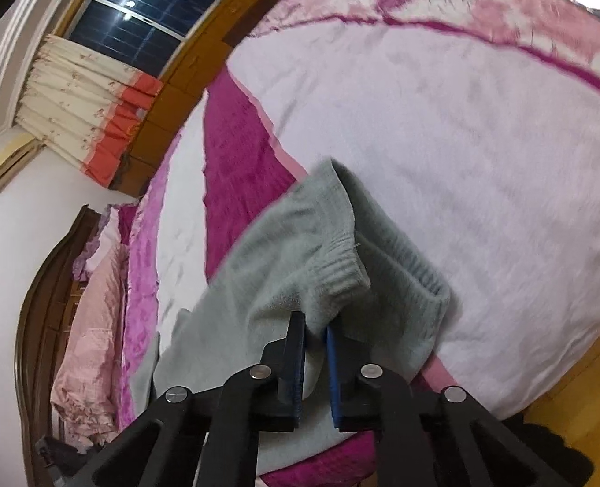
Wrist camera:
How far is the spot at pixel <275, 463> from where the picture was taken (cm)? Approximately 15.9 cm.
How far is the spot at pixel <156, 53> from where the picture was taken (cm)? Approximately 198.1 cm.
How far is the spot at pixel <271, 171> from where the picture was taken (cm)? Approximately 29.9 cm.
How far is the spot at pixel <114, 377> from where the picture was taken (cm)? Approximately 68.3 cm.
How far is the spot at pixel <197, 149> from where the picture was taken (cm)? Approximately 69.6 cm.
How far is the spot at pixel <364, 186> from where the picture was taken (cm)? Approximately 18.3 cm.
